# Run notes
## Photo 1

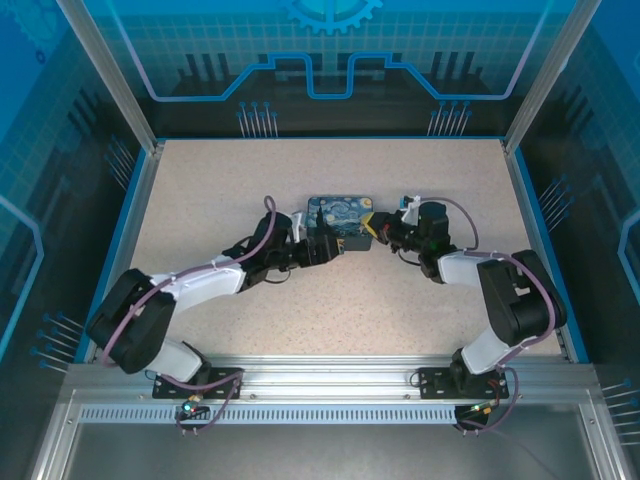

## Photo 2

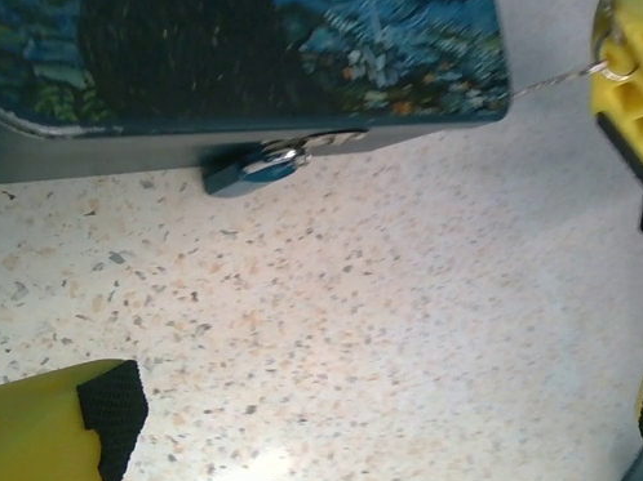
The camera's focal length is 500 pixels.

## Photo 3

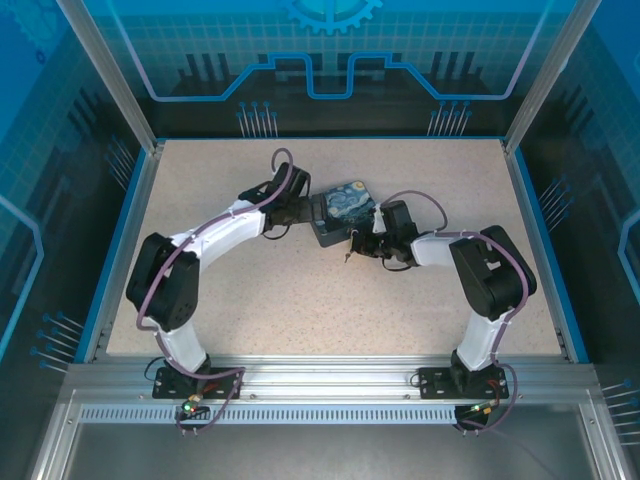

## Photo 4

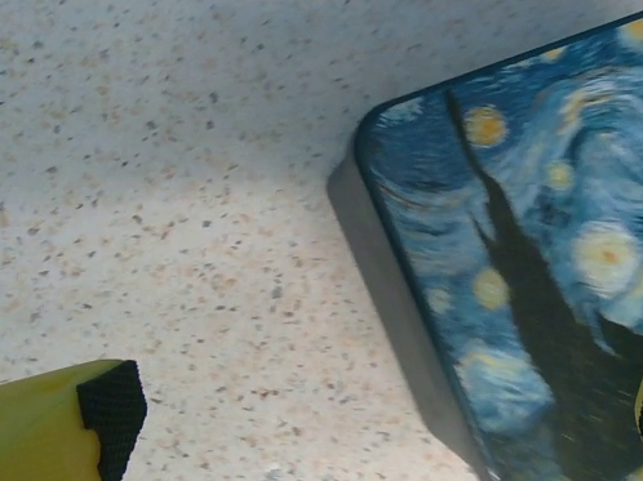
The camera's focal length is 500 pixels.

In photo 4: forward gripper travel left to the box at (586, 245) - 6.3 centimetres.
